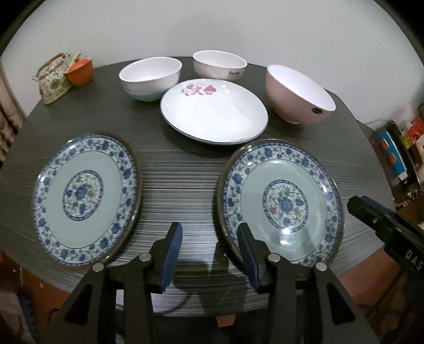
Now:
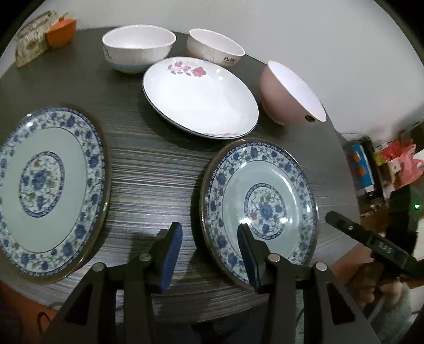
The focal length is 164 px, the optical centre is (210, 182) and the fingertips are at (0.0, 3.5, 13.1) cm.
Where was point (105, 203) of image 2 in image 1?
[137, 206]
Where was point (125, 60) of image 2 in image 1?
[142, 91]
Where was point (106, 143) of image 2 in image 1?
[136, 159]
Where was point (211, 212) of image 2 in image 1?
[229, 207]
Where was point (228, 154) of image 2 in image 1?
[242, 156]
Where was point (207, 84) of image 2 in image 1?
[218, 100]
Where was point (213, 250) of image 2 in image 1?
[232, 243]
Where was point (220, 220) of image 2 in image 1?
[238, 214]
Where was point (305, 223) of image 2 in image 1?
[330, 214]
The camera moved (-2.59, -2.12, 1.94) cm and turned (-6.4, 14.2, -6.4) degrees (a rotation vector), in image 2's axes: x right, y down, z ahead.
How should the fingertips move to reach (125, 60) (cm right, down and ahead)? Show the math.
Match in image 1: (142, 91)
Lens distortion: too large to triangulate
Depth by eye ≈ 14.7 cm
Right of the camera ≈ -11.0 cm
Down from the camera ≈ -15.9 cm
Offset = (right, down, depth) - fingertips = (-11.0, -15.9, 14.7) - (0.0, 3.5, 13.1) = (-11.0, -19.4, 1.6) cm
If I closed now, would that point be between the fingertips? no
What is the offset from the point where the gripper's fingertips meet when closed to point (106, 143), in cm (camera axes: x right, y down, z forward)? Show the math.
Match in image 1: (136, 159)
Lens distortion: too large to triangulate
Depth by eye ≈ 12.9 cm
Right of the camera ≈ -9.8 cm
Down from the camera ≈ -3.7 cm
Offset = (right, down, depth) - fingertips = (-9.8, -3.7, 12.9) - (0.0, 3.5, 13.1) = (-9.8, -7.2, -0.2) cm
If I closed now, would that point be between the fingertips? no
